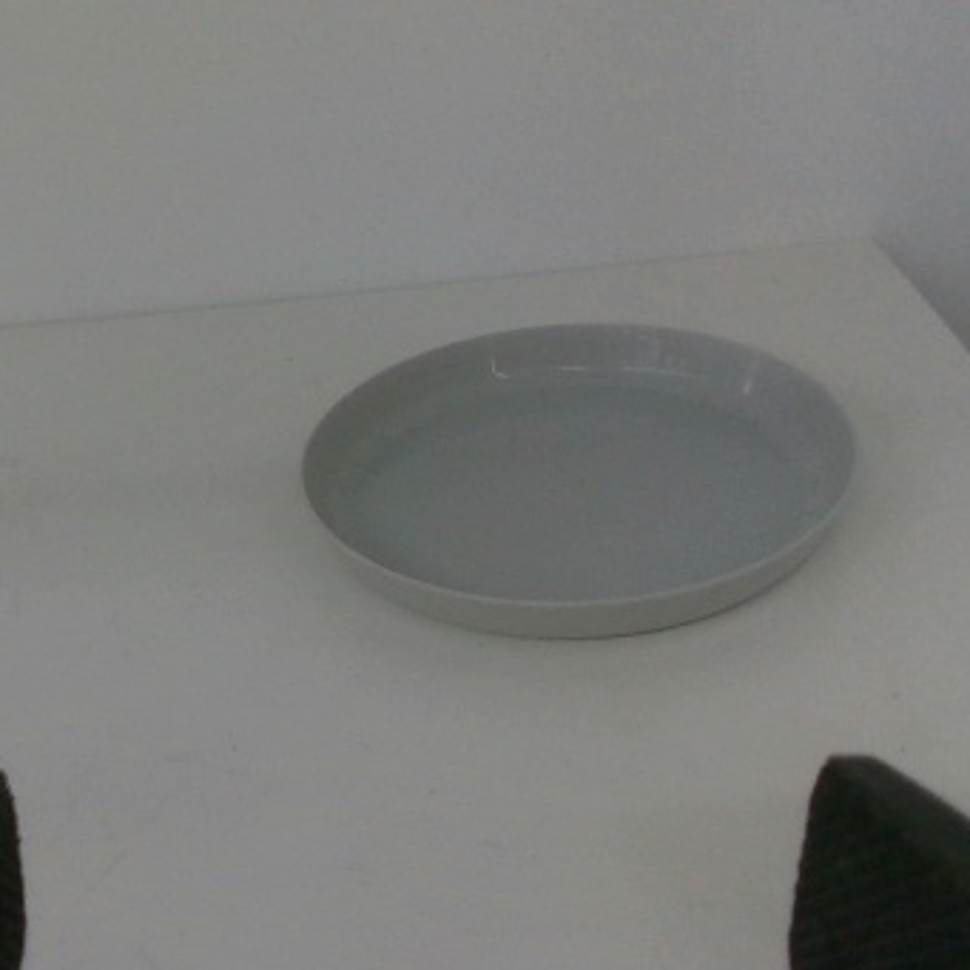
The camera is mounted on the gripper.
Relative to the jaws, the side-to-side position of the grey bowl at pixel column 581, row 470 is 78 millimeters to the right.
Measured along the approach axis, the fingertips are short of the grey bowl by 332 millimeters.
